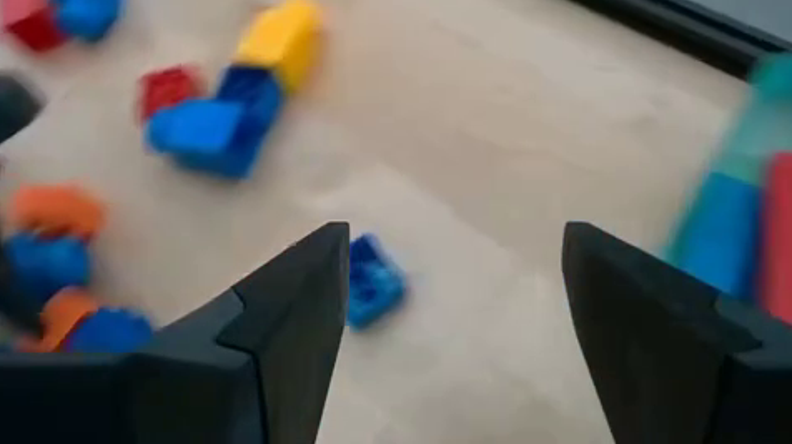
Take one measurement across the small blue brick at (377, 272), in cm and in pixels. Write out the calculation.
Physical span ≈ 3.7 cm
Edges: (376, 322), (379, 244)
Span in the image = √((379 − 376)² + (322 − 244)²) = 78 px
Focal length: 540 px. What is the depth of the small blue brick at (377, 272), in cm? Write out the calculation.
Depth = focal length × physical span / span in the image = 540 × 3.7 / 78 = 25.6 cm
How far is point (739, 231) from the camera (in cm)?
24.3
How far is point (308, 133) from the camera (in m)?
0.320
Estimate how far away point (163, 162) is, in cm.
32.5
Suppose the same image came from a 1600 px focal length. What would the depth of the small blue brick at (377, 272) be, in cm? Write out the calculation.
Depth = focal length × physical span / span in the image = 1600 × 3.7 / 78 = 75.9 cm
